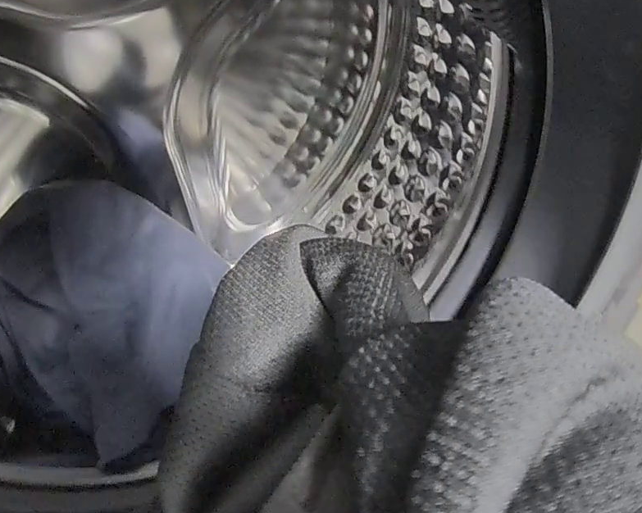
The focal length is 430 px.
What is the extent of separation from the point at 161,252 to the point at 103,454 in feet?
0.402

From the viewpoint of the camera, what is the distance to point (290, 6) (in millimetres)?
322

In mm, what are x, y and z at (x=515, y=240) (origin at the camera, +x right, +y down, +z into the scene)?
(91, -5, 191)

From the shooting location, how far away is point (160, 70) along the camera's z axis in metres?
0.285

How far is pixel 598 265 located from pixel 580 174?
3.8 centimetres

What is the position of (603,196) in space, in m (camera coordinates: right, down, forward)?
(0.104, -0.018, 0.137)

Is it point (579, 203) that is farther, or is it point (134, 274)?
point (134, 274)

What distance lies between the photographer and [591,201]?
143 millimetres

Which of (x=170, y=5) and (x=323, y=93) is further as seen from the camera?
(x=323, y=93)

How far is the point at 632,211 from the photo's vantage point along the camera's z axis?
13.2 cm

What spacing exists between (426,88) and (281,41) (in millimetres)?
140

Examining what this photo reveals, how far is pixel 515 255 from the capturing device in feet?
0.627

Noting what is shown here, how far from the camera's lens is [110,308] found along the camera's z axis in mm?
256

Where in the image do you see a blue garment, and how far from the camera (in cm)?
(88, 307), 25.9 cm

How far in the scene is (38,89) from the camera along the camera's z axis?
10.35 inches

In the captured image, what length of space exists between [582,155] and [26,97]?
1.122 ft

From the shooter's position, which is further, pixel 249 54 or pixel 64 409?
pixel 249 54

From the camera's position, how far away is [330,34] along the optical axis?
369 mm
